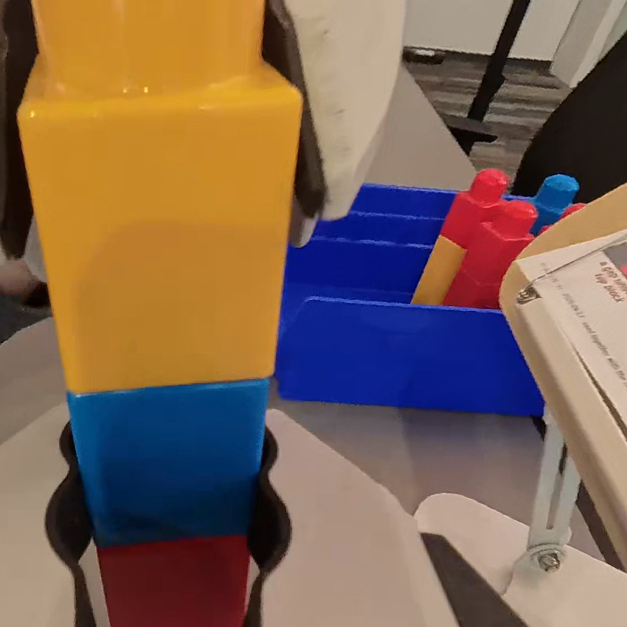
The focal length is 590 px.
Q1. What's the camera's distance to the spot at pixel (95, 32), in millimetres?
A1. 67

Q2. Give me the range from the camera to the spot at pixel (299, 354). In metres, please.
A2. 0.464

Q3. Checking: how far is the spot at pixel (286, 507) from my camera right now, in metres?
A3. 0.093

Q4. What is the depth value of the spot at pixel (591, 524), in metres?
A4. 0.455

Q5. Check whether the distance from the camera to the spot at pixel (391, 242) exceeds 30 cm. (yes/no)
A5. yes

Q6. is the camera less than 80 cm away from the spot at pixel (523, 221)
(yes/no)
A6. yes

